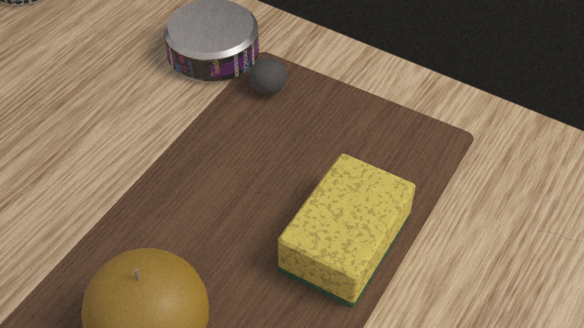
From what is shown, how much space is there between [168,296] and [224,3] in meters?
0.336

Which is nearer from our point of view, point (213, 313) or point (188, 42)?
point (213, 313)

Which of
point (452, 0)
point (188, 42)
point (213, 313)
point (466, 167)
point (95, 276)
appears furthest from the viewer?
point (452, 0)

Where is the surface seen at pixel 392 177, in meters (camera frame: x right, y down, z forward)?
(0.074, 0.010, 0.562)

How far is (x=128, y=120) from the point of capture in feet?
2.146

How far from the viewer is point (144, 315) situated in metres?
0.452

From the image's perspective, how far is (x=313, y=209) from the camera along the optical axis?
1.777 feet

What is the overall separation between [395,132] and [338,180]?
0.362ft

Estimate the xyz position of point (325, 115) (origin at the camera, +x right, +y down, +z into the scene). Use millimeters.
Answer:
(29, -42, 660)

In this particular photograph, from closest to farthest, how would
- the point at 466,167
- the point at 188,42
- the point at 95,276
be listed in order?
the point at 95,276
the point at 466,167
the point at 188,42

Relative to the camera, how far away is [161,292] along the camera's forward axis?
45.9 cm

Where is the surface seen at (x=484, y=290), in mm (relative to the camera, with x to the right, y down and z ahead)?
(138, 91, 546)

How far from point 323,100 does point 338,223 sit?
0.170 metres

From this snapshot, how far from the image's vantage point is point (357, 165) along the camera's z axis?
1.868ft

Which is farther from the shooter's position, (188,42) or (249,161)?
(188,42)

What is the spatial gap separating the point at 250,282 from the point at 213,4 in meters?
0.285

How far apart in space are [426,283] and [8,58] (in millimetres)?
432

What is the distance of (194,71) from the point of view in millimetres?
674

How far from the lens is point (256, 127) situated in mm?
650

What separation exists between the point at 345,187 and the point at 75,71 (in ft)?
0.957

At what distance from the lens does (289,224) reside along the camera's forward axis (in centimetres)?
53.3

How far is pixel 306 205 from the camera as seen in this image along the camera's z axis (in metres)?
0.544

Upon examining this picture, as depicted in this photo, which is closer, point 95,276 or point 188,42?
point 95,276
